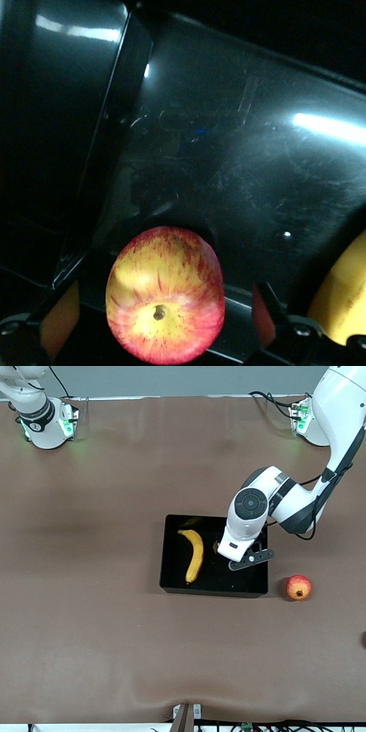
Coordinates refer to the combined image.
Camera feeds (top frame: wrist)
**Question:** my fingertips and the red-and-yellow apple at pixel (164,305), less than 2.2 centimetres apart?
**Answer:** yes

